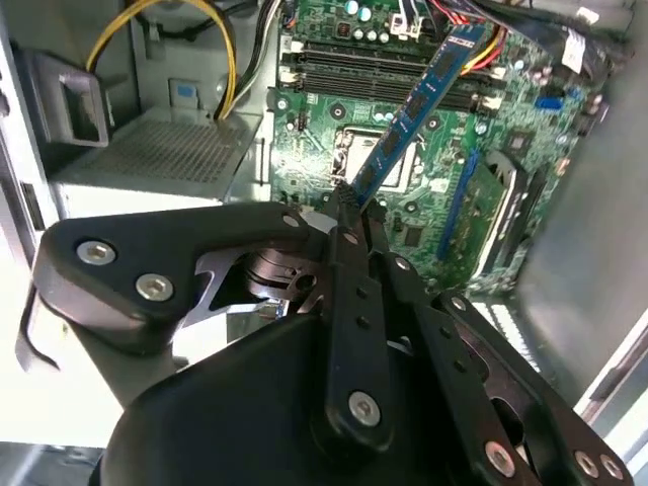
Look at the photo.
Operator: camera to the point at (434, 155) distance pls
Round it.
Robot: approximately 33 cm
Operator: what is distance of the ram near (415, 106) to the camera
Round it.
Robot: approximately 15 cm
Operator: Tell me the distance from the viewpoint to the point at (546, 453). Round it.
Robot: approximately 8 cm
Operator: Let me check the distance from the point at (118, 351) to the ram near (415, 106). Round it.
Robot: approximately 13 cm
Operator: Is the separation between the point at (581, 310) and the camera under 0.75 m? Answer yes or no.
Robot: yes
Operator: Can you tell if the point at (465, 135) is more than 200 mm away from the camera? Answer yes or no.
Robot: yes
